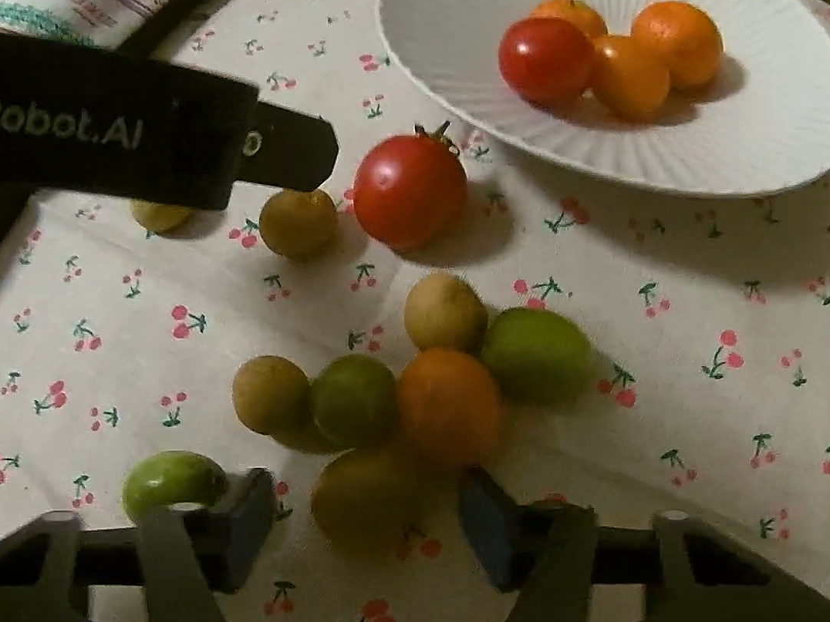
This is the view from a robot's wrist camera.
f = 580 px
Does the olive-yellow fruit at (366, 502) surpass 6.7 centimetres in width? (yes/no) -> no
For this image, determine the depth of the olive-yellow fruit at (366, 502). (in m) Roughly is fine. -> It's 0.15 metres away.
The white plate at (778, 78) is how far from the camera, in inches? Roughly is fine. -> Around 7 inches.
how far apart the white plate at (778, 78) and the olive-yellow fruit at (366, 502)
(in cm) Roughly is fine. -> About 24 centimetres apart.
